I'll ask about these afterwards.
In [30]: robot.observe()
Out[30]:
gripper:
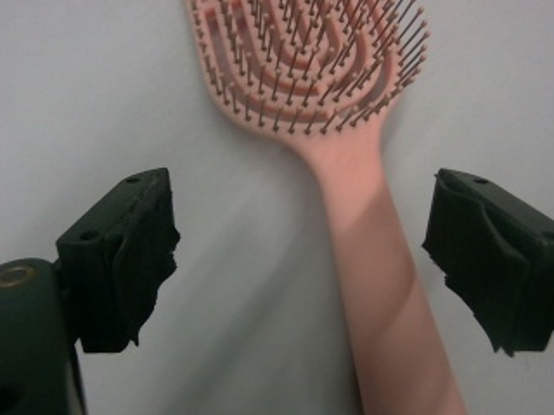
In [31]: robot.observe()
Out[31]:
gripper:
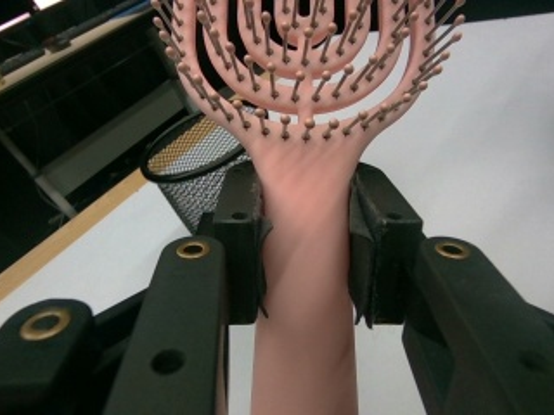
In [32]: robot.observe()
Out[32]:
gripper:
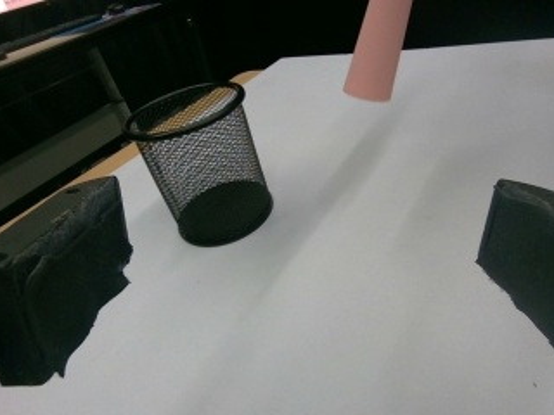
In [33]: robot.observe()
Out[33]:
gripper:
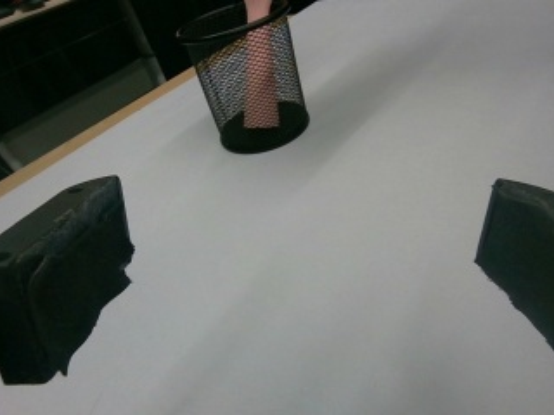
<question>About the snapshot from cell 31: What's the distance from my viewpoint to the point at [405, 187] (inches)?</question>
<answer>11.4 inches</answer>
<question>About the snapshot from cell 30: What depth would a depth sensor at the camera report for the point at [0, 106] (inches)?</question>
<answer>5.2 inches</answer>
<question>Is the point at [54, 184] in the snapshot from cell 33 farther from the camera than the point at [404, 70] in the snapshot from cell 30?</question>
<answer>yep</answer>
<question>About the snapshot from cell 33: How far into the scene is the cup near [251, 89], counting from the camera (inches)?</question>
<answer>11.3 inches</answer>
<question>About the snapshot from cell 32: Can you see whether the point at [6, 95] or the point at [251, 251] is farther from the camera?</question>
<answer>the point at [6, 95]</answer>
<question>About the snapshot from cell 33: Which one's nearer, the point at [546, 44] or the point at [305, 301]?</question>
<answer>the point at [305, 301]</answer>
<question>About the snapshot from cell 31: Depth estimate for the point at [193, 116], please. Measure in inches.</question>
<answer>10.7 inches</answer>
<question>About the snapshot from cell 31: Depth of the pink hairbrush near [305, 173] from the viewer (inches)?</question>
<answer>3.3 inches</answer>
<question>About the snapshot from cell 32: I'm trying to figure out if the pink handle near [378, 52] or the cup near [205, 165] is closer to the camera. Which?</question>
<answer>the pink handle</answer>
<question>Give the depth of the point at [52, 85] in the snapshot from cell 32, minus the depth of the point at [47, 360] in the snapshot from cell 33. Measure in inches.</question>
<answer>59.3 inches</answer>
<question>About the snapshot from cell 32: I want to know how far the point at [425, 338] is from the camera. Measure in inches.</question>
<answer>7.6 inches</answer>
